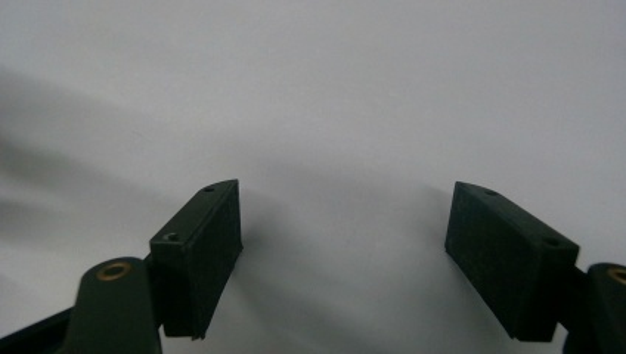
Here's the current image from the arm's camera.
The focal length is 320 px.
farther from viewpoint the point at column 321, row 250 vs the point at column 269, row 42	point at column 269, row 42
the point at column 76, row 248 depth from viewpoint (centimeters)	10.3
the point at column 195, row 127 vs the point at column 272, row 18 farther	point at column 272, row 18
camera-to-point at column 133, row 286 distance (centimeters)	5.5
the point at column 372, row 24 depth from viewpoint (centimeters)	16.3
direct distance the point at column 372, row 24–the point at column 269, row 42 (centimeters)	5.3
